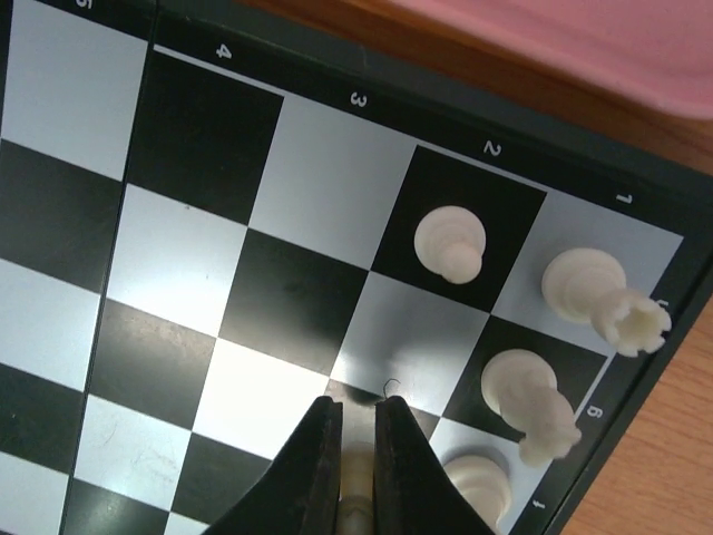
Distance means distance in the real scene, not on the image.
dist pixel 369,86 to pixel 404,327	0.058 m
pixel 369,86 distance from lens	0.096 m
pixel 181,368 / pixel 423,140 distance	0.087 m
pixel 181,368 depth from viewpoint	0.119 m
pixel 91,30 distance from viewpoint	0.098 m
